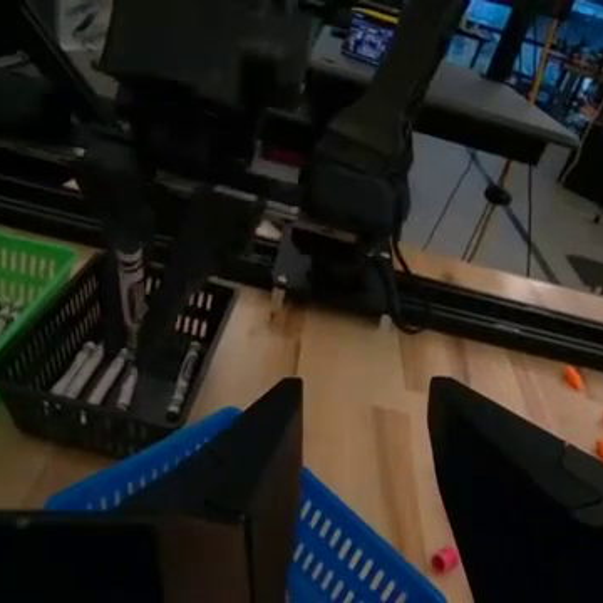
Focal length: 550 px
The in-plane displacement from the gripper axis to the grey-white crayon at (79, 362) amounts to 176 mm left and 115 mm down.
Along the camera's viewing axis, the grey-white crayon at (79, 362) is 378 mm out.
